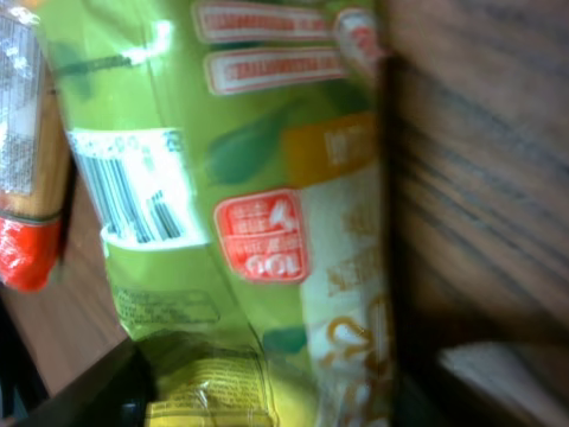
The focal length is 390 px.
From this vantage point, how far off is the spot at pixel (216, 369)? ~7.5 centimetres
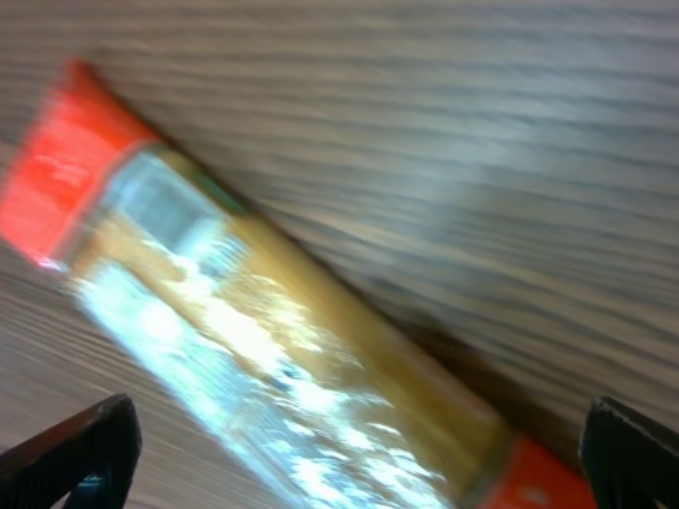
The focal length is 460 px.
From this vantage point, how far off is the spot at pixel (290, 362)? ~16.8 centimetres
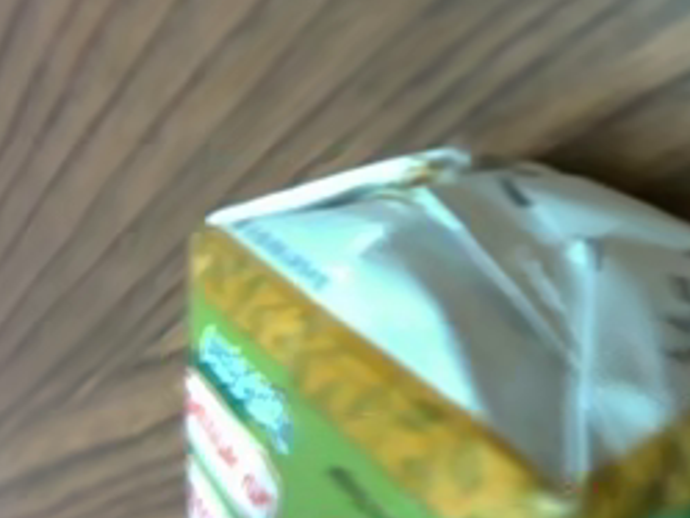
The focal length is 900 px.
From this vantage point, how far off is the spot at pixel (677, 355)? ~6.1 centimetres
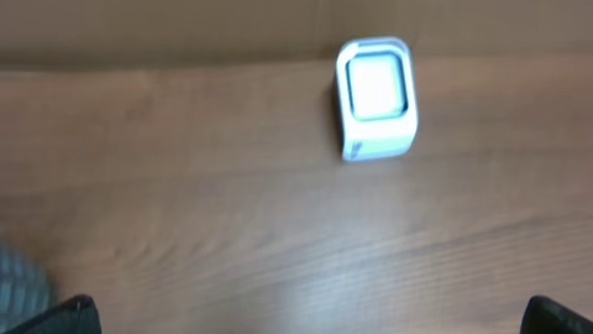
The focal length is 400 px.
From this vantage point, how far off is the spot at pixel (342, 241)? ~48.6 centimetres
